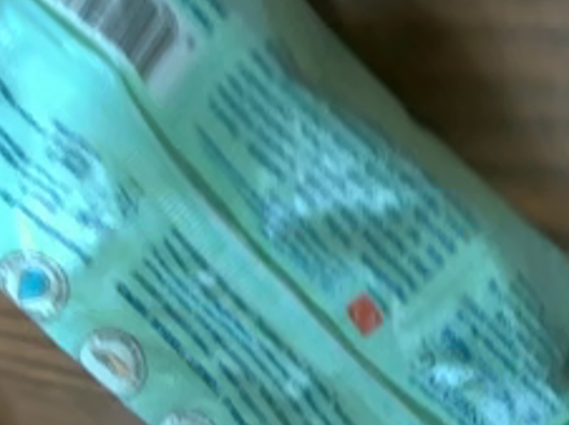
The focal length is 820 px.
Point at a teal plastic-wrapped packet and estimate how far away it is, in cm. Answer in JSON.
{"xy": [154, 152], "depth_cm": 12.3}
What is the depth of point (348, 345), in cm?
12.8
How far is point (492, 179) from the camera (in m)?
0.14
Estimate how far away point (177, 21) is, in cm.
11.2
